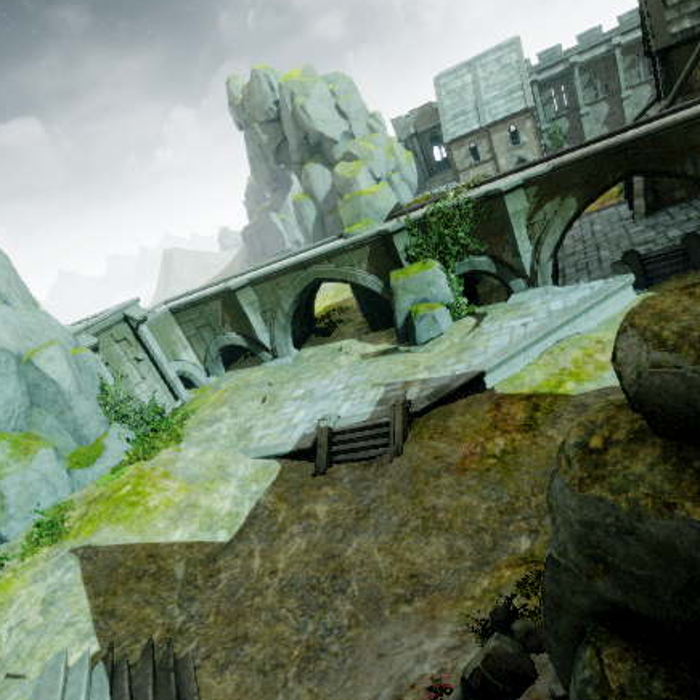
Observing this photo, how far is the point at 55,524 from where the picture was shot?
18404mm

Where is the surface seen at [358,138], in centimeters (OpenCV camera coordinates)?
(116, -2210, 5641)

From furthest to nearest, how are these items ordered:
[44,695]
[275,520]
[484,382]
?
[484,382]
[275,520]
[44,695]

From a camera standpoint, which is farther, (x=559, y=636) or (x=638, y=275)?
(x=638, y=275)

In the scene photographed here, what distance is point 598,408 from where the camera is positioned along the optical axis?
14.8ft

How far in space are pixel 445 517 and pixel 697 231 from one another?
17.7 meters

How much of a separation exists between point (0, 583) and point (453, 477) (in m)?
15.1

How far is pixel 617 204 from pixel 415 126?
1234 inches

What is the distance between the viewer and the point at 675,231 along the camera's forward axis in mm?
22936

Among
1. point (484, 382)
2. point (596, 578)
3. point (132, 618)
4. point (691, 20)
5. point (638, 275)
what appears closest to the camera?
point (596, 578)

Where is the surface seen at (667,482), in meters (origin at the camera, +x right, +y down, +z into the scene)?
(2.28, 0.95, 3.49)

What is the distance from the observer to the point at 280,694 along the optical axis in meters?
10.7

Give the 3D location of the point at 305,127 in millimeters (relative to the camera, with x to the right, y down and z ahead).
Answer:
(-4377, -22956, 56059)

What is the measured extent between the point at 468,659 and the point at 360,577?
450 centimetres

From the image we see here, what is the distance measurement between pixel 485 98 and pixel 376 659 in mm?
51729

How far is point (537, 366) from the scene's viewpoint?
61.0 feet

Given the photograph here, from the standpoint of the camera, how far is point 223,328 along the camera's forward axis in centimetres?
2991

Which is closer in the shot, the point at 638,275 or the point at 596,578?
the point at 596,578

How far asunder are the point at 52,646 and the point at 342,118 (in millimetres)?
53635

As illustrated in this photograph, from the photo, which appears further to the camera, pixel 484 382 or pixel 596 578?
pixel 484 382

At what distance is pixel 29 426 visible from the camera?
69.1ft

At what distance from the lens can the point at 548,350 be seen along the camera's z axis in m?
19.2

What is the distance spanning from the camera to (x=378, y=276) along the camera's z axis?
998 inches
